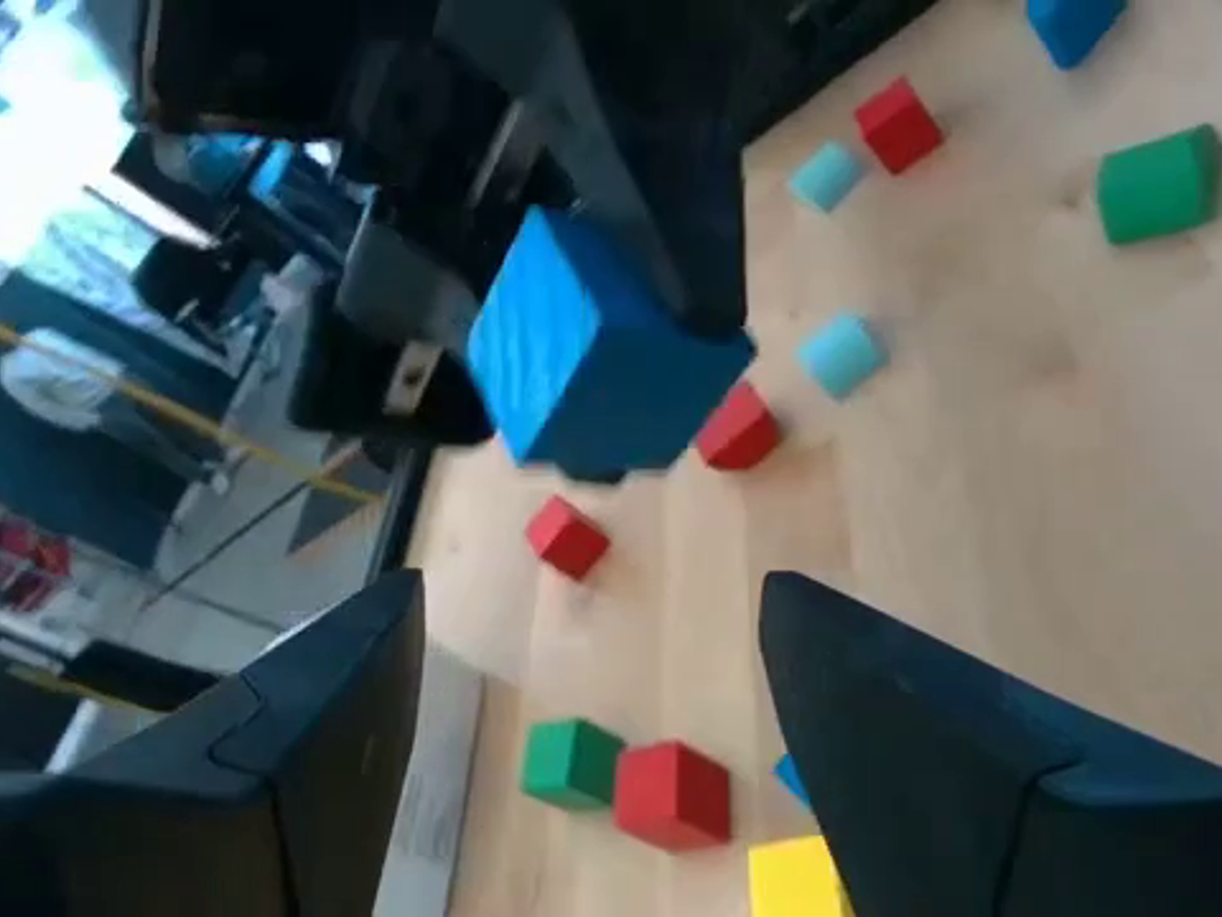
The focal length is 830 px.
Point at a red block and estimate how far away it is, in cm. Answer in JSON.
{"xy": [673, 803], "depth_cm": 28.3}
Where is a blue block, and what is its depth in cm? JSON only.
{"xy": [602, 383], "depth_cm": 11.9}
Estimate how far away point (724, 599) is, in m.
0.358
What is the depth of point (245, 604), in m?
3.663
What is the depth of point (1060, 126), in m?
0.352
